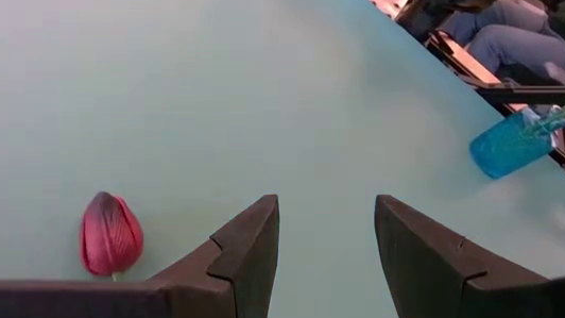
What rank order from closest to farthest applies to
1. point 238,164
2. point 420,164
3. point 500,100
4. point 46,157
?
point 46,157
point 238,164
point 420,164
point 500,100

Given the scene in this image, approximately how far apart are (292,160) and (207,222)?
10.0 centimetres

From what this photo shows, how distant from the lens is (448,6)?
0.453m

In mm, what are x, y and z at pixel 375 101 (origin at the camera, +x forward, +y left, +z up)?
(416, -114, 71)

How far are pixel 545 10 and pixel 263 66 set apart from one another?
1646 mm

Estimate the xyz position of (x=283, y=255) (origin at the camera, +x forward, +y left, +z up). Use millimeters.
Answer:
(264, -1, -74)

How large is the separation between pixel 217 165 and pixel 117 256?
107 mm

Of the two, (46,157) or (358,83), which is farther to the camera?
(358,83)

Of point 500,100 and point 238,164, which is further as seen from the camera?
point 500,100

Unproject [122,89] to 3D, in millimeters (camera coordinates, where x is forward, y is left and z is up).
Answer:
(277, 126, 55)

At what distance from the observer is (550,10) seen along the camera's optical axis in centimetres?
135.1

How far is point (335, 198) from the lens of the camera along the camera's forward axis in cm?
31.4

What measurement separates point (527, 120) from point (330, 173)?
0.274 meters

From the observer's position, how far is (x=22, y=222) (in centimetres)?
20.6

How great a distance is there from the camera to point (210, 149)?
284 millimetres

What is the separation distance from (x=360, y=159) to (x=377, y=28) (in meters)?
0.258

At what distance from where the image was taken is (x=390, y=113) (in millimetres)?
417

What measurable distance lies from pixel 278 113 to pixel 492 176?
30.8 centimetres

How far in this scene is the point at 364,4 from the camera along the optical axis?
0.524 m

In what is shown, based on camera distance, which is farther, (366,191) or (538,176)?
(538,176)

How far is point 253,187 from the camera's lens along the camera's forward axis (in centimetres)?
28.3

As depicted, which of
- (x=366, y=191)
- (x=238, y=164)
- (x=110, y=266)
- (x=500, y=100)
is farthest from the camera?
(x=500, y=100)

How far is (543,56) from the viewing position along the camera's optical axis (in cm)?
150.6
